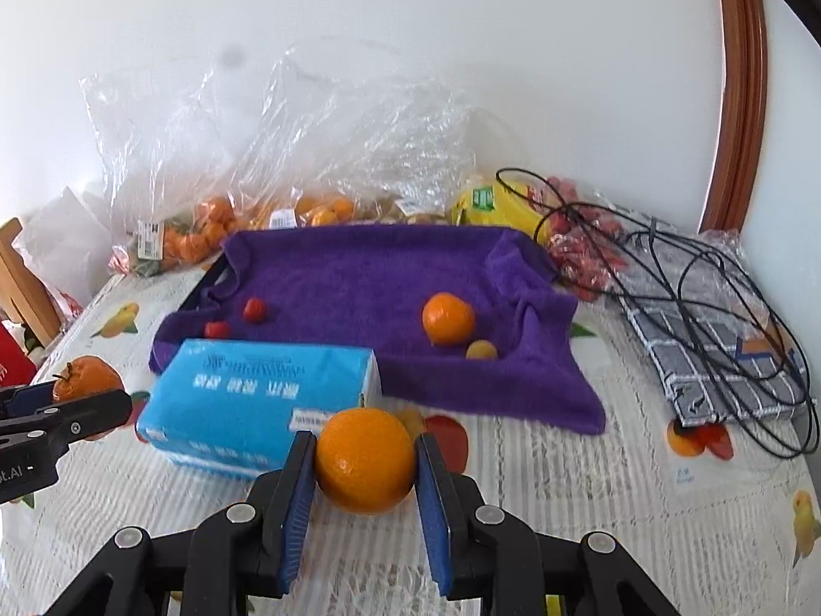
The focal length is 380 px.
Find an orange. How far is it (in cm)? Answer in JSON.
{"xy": [366, 457], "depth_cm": 10.3}
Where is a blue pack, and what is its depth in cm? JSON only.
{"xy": [227, 407], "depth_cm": 22.2}
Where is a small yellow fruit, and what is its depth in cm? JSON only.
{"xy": [481, 349], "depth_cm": 27.9}
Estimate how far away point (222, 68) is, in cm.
39.6
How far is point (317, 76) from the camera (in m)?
0.32
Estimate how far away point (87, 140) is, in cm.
49.0
